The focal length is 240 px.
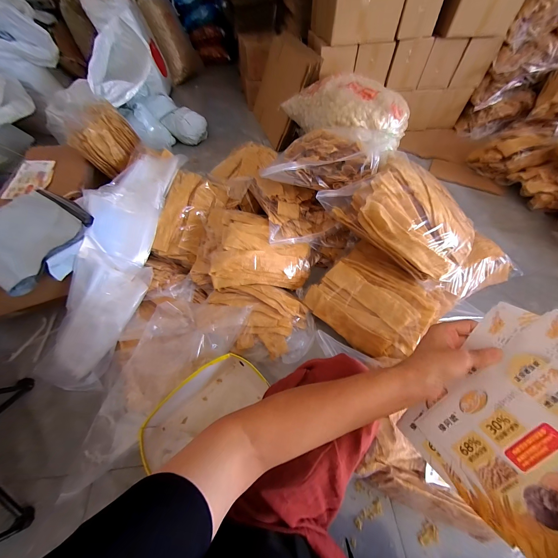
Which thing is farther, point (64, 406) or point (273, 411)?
point (64, 406)

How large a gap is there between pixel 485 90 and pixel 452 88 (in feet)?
0.721

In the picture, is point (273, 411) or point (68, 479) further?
point (68, 479)

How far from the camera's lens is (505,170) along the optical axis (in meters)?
1.234

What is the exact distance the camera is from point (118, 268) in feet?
2.715

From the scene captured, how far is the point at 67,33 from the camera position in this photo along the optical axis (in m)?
1.614

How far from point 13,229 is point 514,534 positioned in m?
1.339

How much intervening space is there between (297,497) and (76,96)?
154.3 cm

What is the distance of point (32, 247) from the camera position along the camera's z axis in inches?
31.93

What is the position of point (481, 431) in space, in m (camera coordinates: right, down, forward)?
(0.232, 0.174, 0.271)

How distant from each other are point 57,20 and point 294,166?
211.8 cm

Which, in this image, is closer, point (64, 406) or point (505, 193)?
point (64, 406)

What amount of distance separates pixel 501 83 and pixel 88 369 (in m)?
2.494

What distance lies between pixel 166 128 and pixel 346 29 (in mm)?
1079

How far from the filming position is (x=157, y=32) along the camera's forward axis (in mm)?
1672

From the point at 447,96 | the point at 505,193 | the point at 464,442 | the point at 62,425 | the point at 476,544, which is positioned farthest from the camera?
the point at 447,96

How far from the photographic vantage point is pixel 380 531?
0.577 m

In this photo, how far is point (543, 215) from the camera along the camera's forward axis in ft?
3.708

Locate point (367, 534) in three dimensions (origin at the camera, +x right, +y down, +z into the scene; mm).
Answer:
(214, 619, 574)

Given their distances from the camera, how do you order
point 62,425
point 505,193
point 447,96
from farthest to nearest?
point 447,96 > point 505,193 > point 62,425

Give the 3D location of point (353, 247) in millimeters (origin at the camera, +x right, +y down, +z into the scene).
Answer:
(299, -127, 958)

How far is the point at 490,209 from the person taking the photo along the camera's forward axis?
3.976 ft

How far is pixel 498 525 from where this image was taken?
245 millimetres
